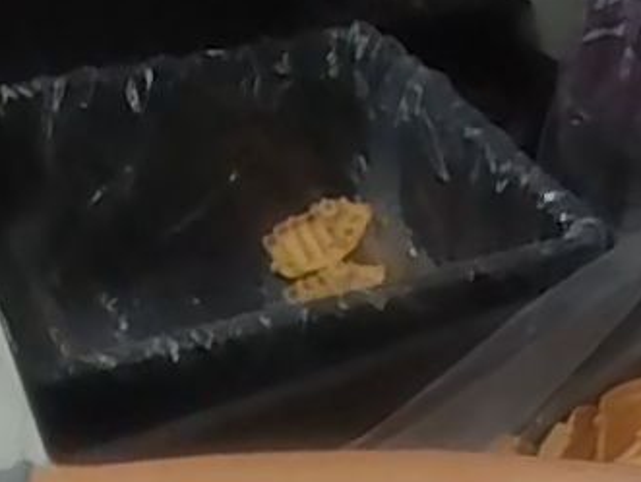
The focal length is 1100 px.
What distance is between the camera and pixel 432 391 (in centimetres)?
71.4

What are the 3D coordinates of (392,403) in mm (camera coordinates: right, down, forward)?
(45, 103, 710)

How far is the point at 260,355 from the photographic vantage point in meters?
0.70

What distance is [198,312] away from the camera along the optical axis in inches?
43.85

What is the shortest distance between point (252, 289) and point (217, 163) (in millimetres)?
135

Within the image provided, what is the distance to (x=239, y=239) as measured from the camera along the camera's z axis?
3.806ft

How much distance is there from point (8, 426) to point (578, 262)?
443 mm

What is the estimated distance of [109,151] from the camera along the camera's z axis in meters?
1.06

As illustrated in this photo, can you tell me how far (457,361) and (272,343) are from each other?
119 mm

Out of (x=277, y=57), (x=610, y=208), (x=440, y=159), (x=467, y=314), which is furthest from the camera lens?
(x=610, y=208)

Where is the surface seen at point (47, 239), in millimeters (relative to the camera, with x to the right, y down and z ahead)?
(-263, -2, 1046)

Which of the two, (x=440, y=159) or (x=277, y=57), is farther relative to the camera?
(x=277, y=57)

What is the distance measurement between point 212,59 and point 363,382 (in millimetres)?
477

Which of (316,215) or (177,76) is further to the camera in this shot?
(316,215)

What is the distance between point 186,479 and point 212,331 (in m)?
0.29

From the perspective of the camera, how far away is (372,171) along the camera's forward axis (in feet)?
3.87

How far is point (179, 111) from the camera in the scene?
3.520ft

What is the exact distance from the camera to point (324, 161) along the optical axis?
117.4cm

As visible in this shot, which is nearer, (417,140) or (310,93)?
(417,140)

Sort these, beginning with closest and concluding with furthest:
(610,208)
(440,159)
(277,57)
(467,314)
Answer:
(467,314) < (440,159) < (277,57) < (610,208)

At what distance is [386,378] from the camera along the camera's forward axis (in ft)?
2.32

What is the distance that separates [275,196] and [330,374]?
0.48 meters

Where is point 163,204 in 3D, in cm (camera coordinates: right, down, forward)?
(-16.0, -3.7, 111.2)
